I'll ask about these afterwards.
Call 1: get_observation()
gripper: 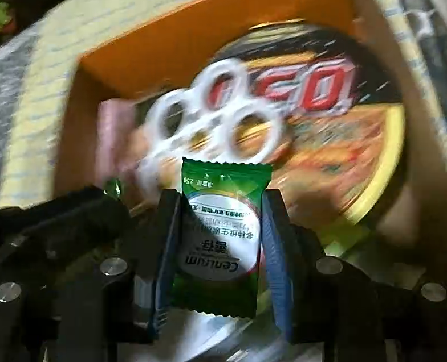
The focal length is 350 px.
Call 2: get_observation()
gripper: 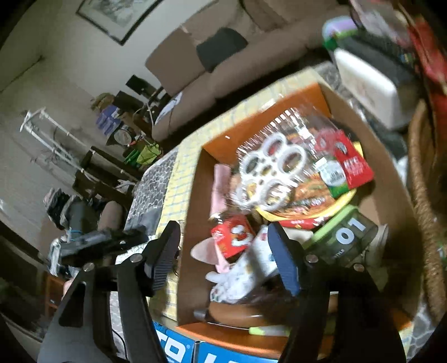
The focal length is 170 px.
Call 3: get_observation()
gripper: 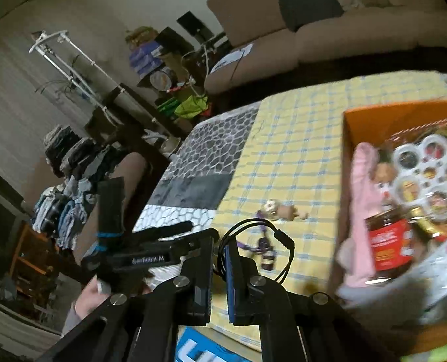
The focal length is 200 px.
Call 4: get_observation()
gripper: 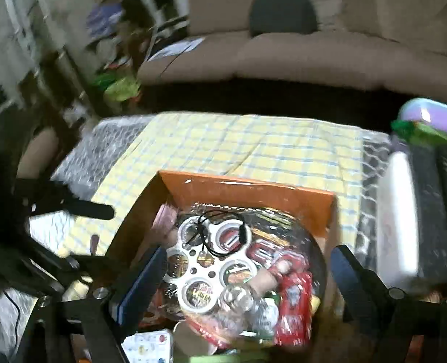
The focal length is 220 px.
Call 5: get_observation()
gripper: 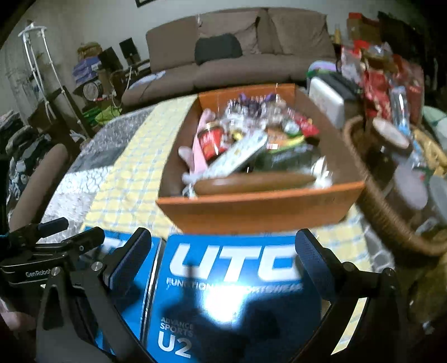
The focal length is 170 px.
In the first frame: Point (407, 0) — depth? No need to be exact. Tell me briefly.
Looks like 25 centimeters.

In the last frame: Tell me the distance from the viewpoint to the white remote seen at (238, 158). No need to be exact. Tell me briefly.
It's about 22 centimeters away.

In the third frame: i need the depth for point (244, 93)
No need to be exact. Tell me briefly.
110 centimeters.

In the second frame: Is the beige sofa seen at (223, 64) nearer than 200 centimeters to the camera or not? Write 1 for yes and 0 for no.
1

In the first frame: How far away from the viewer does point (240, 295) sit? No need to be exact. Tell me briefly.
Its depth is about 12 centimeters.

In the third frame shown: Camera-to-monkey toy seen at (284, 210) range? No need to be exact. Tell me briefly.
30 centimeters.

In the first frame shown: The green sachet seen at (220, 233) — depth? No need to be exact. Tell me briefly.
Maybe 12 centimeters.

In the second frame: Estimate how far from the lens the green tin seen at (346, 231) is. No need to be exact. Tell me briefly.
I'd estimate 12 centimeters.

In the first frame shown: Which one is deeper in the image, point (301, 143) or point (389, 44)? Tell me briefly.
Point (301, 143) is further away.

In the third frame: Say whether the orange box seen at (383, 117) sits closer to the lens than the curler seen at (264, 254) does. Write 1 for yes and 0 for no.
1

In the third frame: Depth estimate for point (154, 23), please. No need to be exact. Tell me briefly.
The depth is 148 centimeters.

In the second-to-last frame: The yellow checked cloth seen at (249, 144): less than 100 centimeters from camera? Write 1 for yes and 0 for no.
1

